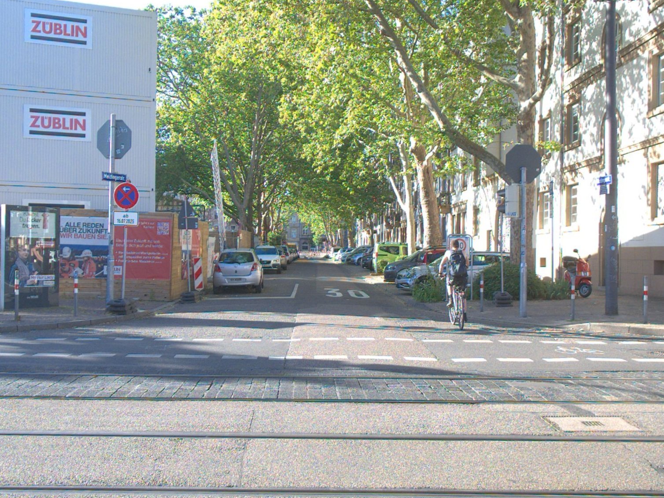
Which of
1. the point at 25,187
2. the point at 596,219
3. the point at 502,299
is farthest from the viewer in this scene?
the point at 596,219

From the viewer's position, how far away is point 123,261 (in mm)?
20861

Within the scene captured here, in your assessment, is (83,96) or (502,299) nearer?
(502,299)

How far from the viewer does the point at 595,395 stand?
807 cm

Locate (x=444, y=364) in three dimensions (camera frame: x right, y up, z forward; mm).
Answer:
(1624, -1581, 10273)

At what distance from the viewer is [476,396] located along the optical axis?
8.09m

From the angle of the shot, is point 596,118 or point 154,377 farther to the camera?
point 596,118

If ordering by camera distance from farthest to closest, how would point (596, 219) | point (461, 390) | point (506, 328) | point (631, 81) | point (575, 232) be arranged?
point (575, 232) > point (596, 219) > point (631, 81) > point (506, 328) > point (461, 390)

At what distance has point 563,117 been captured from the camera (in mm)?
29802

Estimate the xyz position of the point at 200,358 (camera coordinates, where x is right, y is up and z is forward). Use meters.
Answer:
(-1.94, -1.54, 10.45)

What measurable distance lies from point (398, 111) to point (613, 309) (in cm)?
2498

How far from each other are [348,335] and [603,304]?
869 cm

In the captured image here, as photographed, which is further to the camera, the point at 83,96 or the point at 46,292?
the point at 83,96

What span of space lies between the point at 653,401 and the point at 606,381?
4.10 ft

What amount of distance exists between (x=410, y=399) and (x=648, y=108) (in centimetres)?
1811

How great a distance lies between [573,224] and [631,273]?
6.02 m

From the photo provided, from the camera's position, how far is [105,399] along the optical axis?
7.63m

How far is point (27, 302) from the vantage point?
657 inches

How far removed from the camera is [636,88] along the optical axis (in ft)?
76.0

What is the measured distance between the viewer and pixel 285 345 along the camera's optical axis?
11.9m

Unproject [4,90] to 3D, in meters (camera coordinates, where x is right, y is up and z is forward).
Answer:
(-10.05, 4.63, 21.55)

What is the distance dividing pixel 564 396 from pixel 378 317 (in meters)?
9.00

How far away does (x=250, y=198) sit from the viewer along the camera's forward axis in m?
67.6
